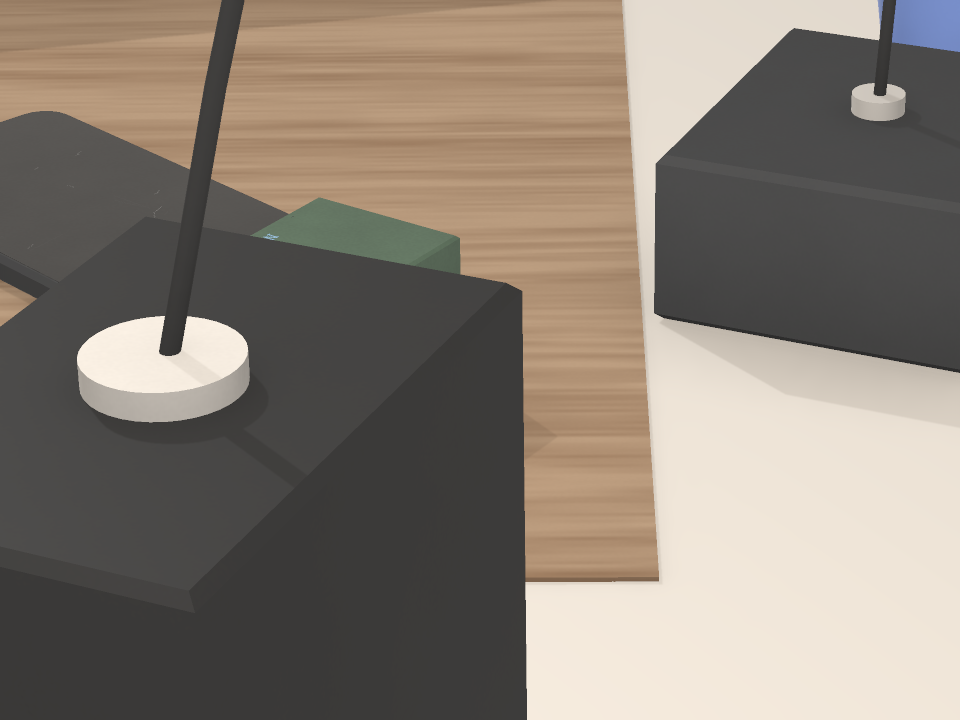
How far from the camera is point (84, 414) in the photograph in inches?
18.81

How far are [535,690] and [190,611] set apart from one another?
24.1 centimetres

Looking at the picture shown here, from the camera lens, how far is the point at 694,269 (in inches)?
31.81

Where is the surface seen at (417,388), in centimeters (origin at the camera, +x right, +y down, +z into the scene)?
(-1.0, 0.4, 48.7)

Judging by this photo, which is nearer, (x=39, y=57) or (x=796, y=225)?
(x=796, y=225)

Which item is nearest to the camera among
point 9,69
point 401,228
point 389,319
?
point 389,319

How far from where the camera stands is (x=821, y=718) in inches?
25.66

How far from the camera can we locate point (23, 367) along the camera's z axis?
49.2 centimetres

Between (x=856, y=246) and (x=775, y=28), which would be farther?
(x=775, y=28)

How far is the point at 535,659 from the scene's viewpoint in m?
0.674

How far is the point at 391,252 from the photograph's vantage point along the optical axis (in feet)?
2.520

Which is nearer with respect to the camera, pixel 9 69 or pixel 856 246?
pixel 856 246

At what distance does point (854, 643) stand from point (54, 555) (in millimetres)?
278

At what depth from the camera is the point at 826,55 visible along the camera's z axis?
859 mm

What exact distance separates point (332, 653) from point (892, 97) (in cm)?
38.5

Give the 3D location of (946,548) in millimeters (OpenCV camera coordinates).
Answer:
(106, 43, 713)

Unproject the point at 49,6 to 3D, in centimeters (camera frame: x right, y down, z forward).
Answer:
(-14.2, -11.7, 103.2)

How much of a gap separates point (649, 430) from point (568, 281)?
8.7 centimetres

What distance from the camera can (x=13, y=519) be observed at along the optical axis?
449 millimetres

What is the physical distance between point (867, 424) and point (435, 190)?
17.9 centimetres

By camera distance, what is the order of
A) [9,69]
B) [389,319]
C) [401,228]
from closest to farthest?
[389,319], [401,228], [9,69]

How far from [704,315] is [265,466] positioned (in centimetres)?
36.3

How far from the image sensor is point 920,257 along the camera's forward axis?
0.779 metres
